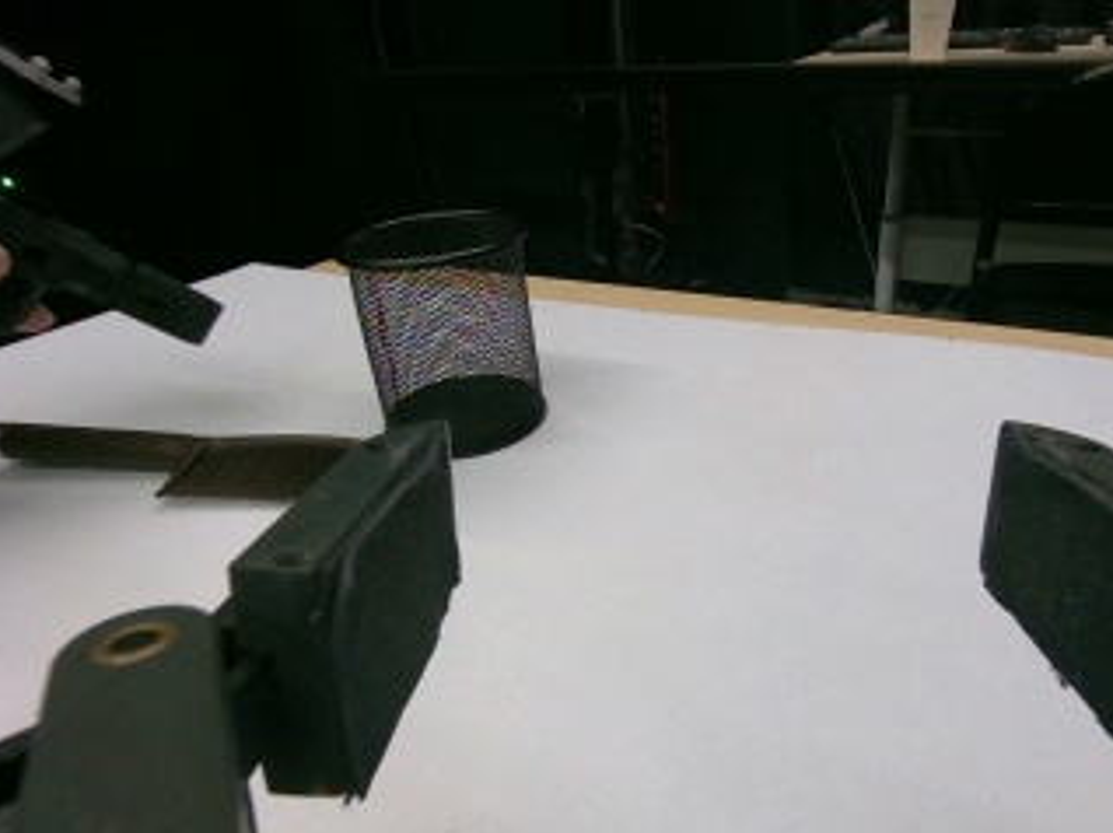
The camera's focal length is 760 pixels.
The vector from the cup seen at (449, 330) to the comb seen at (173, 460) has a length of 154 millimeters.
